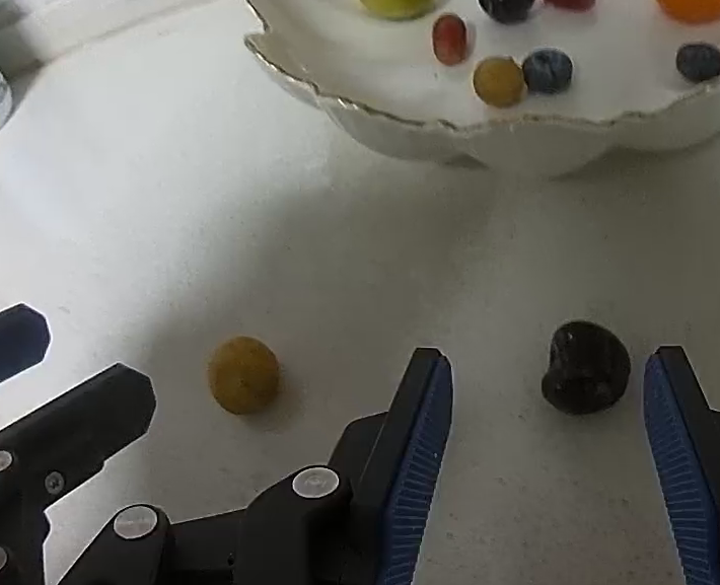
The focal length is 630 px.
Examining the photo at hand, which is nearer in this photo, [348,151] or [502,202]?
[502,202]

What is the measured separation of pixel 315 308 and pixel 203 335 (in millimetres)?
52

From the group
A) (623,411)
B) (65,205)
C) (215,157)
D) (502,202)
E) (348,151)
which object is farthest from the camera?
(65,205)

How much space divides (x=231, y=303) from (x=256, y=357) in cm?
4.7

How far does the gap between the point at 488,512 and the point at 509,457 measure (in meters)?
0.019

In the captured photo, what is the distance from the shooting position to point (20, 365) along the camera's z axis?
0.175 m

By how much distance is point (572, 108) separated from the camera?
0.797 feet

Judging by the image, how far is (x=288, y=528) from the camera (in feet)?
0.258

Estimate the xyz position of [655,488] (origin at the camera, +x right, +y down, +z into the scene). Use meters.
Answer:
(0.085, 0.063, 0.170)

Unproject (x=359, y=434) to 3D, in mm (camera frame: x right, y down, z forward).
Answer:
(-1, 23, 102)

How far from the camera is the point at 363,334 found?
0.769 ft

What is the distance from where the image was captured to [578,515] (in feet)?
0.574

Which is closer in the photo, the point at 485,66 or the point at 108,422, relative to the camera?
the point at 108,422

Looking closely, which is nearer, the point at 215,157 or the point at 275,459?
the point at 275,459

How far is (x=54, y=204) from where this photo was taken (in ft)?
1.151

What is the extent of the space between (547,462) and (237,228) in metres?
0.171

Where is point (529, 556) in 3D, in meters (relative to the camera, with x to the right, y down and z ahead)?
(0.046, 0.082, 0.174)

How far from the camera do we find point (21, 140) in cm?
41.3

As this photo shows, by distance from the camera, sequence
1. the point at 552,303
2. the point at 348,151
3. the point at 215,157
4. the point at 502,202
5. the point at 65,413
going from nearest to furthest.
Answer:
the point at 65,413
the point at 552,303
the point at 502,202
the point at 348,151
the point at 215,157

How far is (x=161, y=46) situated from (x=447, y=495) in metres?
0.361

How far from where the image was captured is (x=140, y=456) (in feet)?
0.789

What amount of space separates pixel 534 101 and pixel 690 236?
3.55 inches

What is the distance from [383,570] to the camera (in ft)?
0.253
